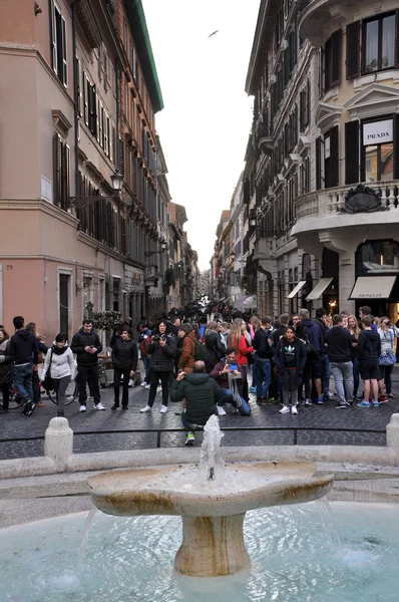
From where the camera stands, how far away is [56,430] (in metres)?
7.82

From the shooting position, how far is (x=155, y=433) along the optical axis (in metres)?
9.98

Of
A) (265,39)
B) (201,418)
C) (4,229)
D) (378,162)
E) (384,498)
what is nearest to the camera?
(384,498)

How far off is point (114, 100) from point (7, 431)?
24.5 metres

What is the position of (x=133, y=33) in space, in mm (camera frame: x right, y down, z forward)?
(-3990, -16234, 39531)

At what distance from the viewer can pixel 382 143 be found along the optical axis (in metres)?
20.4

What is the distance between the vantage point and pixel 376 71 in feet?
66.3

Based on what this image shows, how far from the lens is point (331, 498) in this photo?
7422 millimetres

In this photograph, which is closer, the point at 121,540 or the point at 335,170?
the point at 121,540

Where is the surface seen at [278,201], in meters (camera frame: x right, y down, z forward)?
(4.24, -5.37, 35.03)

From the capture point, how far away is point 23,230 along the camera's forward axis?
15641mm

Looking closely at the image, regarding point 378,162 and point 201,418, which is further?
point 378,162

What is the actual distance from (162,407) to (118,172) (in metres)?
11.7

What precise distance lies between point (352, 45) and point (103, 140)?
37.2ft

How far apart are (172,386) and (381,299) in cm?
1268

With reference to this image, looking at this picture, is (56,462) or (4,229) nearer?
(56,462)

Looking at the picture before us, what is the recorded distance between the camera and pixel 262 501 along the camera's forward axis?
517 cm

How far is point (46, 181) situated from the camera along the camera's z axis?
16328mm

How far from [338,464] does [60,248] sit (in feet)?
40.2

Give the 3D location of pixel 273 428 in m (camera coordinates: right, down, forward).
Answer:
(0.92, 1.59, 8.10)

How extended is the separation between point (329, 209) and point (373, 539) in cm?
1586

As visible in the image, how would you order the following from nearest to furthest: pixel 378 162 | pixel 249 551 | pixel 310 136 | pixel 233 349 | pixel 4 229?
1. pixel 249 551
2. pixel 233 349
3. pixel 4 229
4. pixel 378 162
5. pixel 310 136

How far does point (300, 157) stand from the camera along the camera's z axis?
27062mm
